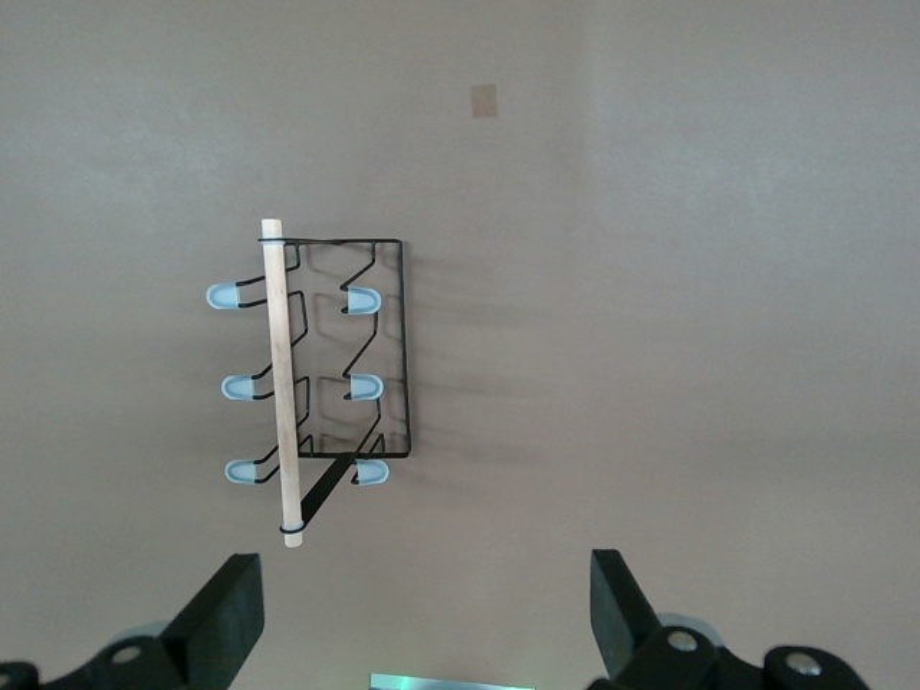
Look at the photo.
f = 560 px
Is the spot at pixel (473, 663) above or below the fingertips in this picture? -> Below.
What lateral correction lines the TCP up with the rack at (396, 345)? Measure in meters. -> Left by 0.061 m.
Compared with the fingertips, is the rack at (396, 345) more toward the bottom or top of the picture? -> Top.
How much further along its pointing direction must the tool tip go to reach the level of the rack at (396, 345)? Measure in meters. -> 0.416 m.
